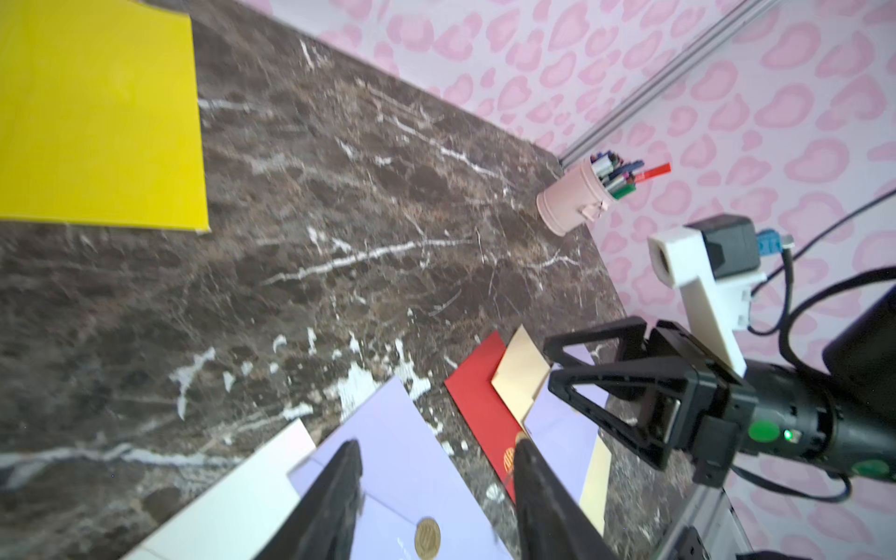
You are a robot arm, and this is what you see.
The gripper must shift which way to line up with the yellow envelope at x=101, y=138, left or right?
I'm going with left.

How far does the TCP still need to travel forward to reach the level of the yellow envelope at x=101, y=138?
The yellow envelope at x=101, y=138: 17.8 centimeters.

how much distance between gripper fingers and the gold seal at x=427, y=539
roughly 21.4 centimeters

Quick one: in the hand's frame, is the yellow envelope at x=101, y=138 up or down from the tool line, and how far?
Move the gripper 7.1 centimeters up.

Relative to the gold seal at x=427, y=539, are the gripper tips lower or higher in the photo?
The gripper tips are higher in the photo.

